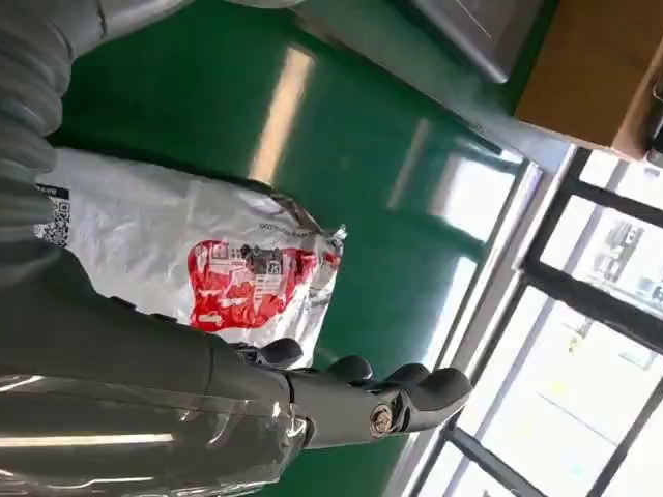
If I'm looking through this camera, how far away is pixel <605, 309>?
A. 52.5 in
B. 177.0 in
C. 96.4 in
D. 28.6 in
C.

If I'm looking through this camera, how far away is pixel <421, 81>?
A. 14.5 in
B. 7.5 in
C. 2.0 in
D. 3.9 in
A.

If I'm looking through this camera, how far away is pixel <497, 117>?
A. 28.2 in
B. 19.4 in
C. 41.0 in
B.

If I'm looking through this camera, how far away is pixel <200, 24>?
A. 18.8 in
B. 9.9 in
B.

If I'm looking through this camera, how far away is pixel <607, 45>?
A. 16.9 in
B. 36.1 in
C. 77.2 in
A.

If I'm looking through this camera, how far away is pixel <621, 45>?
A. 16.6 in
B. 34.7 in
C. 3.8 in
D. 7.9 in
A.

